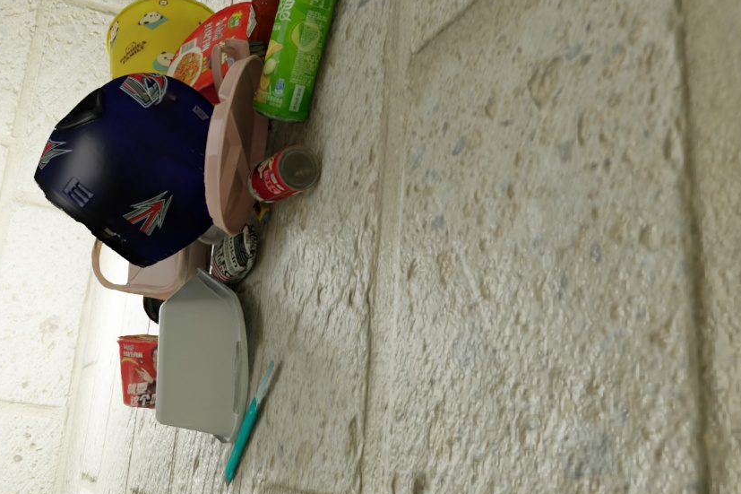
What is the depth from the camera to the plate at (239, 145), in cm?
104.5
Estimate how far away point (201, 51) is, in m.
1.249
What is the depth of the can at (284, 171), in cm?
100.1
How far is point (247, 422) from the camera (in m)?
0.996
